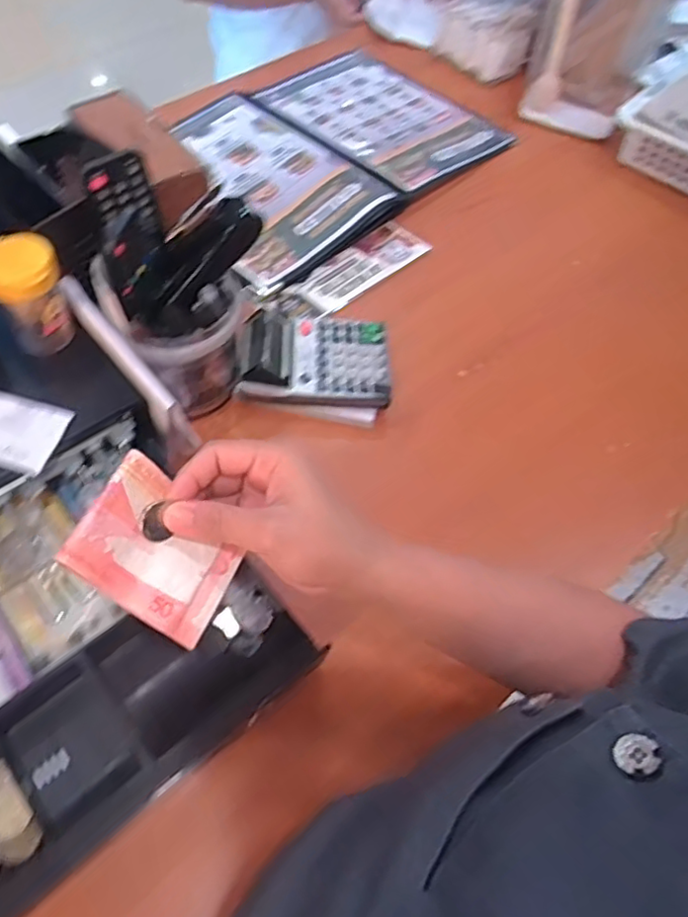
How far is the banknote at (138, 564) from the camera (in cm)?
31.5
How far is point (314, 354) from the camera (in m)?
0.558
